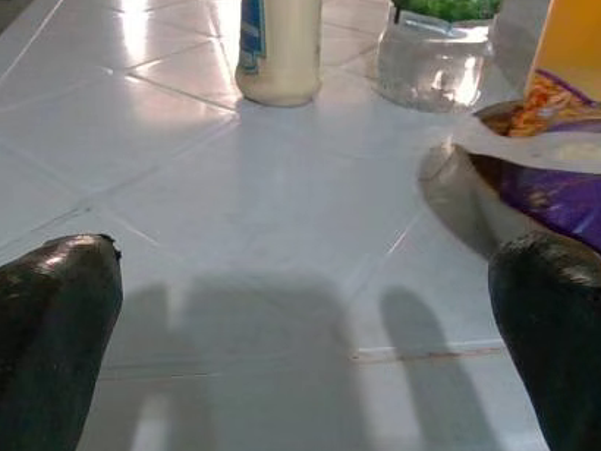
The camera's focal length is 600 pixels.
Seen from the camera, pixel (474,407) lies at a depth of 16.1 cm.
Looking at pixel (573,166) and pixel (260,324), the camera sits closer to pixel (260,324).
The depth of pixel (392,101) is 36.2 cm.
From the camera's viewpoint, the farther of pixel (563,131) and pixel (436,34) is pixel (436,34).
Measured from the camera, pixel (244,116) is 32.9 cm away.
